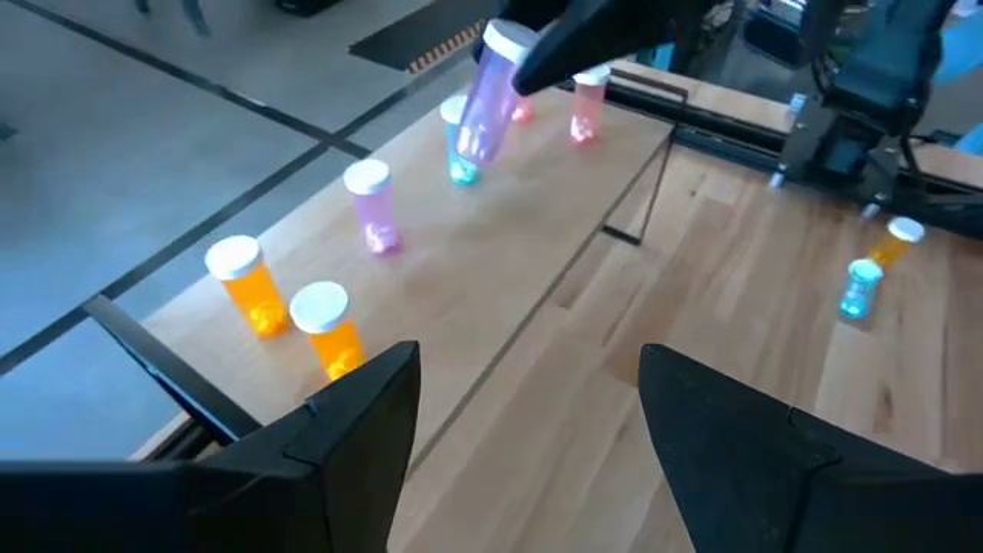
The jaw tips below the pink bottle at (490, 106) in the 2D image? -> Yes.
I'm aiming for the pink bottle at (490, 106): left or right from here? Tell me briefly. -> Left.
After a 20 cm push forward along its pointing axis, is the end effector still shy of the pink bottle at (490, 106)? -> no
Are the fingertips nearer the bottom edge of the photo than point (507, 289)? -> Yes.
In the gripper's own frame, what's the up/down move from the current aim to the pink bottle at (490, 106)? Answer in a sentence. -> The pink bottle at (490, 106) is 5.3 cm up.
